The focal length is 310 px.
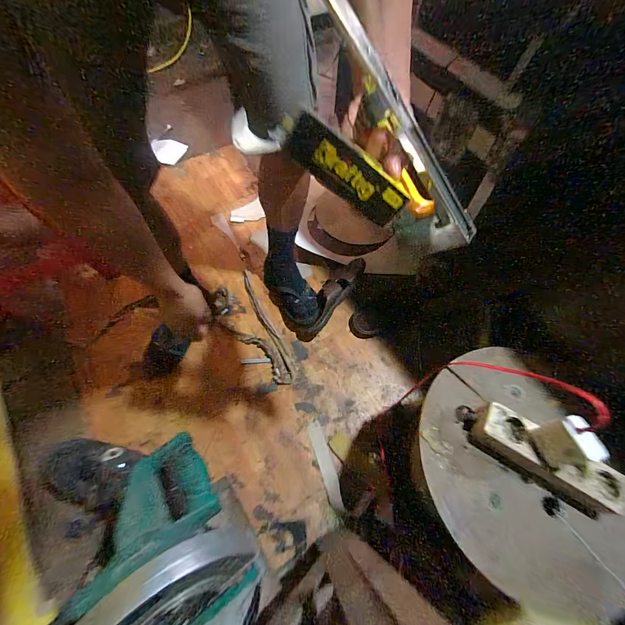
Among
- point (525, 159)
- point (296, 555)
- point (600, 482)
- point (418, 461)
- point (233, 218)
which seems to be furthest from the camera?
point (233, 218)

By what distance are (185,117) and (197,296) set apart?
805 mm

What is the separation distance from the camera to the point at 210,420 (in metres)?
0.738

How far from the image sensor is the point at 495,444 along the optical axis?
49.1cm

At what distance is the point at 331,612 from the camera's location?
570 millimetres

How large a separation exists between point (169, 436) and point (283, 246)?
22.42 inches

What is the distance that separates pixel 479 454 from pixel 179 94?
145.9 cm

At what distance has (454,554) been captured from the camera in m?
0.574

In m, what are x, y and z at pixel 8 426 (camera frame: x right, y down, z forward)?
(-0.694, 0.260, 0.718)

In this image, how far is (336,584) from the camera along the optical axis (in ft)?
1.978

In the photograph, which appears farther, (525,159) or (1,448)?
(525,159)

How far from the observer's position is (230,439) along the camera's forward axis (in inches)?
28.19

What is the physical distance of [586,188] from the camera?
0.779 metres

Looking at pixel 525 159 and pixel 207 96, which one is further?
pixel 207 96

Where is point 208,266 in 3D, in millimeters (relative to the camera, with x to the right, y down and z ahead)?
(-312, -137, 946)

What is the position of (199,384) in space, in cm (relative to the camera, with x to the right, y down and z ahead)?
(-28.3, 18.0, 78.6)

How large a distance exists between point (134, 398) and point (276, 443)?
1.175ft

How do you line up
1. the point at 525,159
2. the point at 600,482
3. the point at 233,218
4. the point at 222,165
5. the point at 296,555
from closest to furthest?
1. the point at 600,482
2. the point at 296,555
3. the point at 525,159
4. the point at 233,218
5. the point at 222,165

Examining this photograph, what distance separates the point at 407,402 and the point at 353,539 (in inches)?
12.21

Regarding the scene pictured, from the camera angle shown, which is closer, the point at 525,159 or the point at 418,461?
the point at 418,461

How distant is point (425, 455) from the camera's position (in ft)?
1.542

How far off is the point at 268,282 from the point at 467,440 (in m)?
0.632

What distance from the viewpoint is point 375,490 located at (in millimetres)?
678
